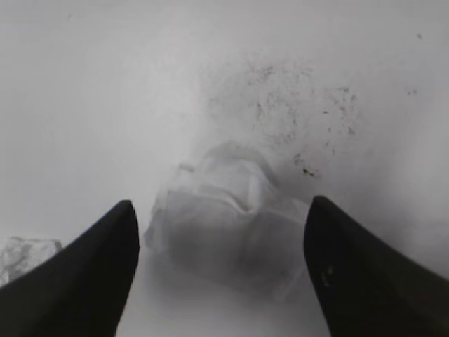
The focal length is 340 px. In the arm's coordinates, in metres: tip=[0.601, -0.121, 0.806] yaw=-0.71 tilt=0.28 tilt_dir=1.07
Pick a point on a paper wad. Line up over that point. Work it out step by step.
Paper wad: at (228, 211)
Where the gripper would land: (224, 217)
Error right in the picture ≈ 0.002 m
Error up in the picture ≈ 0.001 m
Picture right, in the arm's axes = (cos(yaw), sin(yaw)) = (cos(-0.71), sin(-0.71)) = (0.758, -0.652)
Picture up, in the arm's axes = (-sin(yaw), cos(yaw)) = (0.652, 0.758)
Move = error right × picture right + error up × picture up = 0.002 × (0.758, -0.652) + 0.001 × (0.652, 0.758) = (0.002, -0.001) m
New position = tip + move = (0.601, -0.121) + (0.002, -0.001) = (0.603, -0.122) m
Distance to move = √(0.002² + (-0.001)²) = 0.002 m
Lined up before the move (within 0.02 m)? 0.002 < 0.02, so yes
